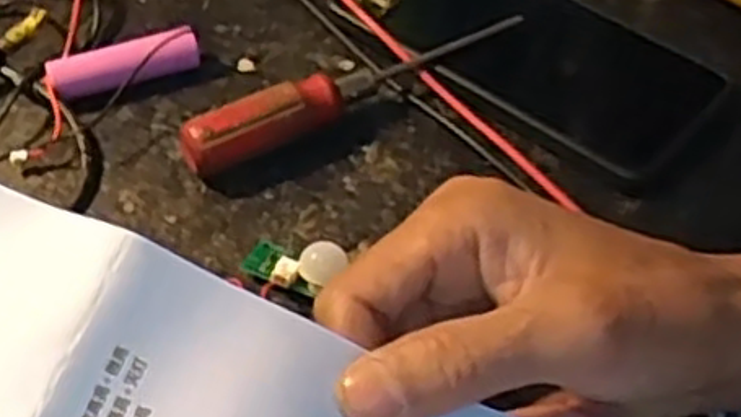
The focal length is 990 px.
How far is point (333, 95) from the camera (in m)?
0.40
